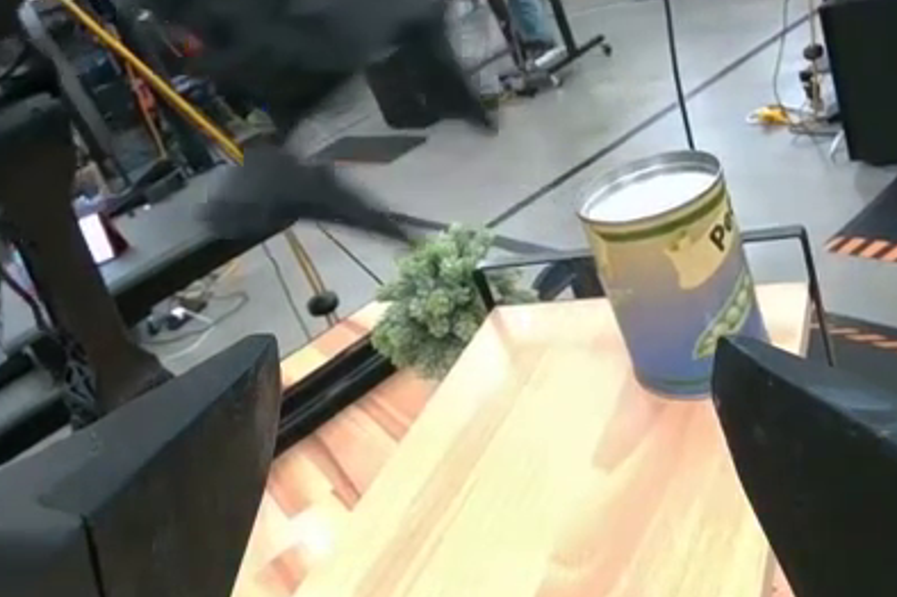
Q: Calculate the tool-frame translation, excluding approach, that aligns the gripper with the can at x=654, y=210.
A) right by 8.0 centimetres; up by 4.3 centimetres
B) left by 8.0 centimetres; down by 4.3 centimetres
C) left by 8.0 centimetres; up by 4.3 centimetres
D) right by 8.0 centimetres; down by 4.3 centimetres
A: D
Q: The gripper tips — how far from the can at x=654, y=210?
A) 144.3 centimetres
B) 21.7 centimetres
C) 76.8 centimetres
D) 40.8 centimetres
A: B
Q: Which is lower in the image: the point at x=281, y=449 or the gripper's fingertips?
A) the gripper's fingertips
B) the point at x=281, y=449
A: B
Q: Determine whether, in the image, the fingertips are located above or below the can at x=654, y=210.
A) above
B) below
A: B
